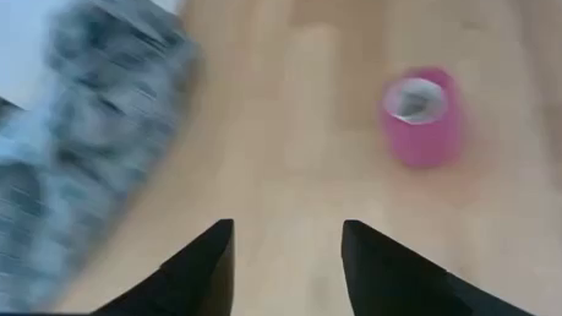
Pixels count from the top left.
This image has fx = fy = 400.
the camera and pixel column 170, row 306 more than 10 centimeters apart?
nope

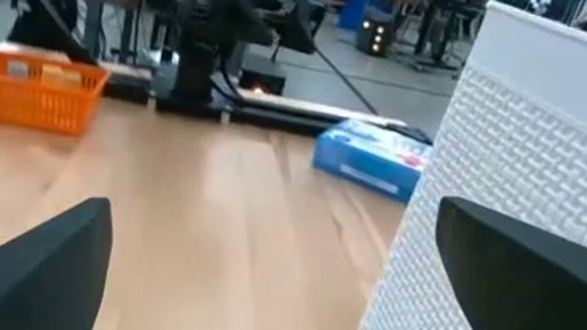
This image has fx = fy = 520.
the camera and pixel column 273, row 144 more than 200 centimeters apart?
nope

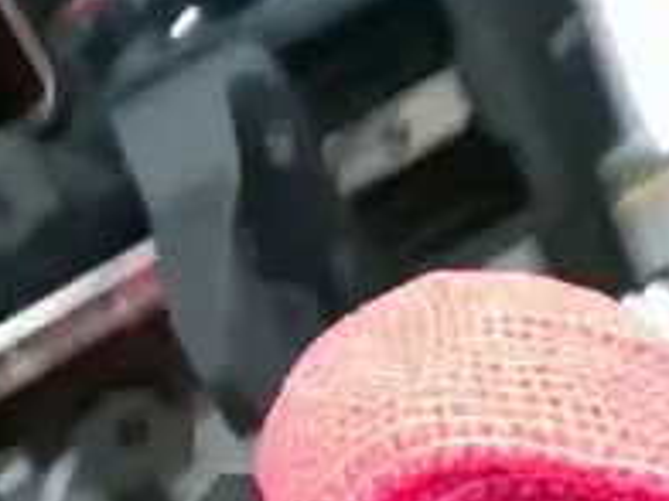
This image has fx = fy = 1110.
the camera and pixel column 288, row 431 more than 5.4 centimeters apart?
yep

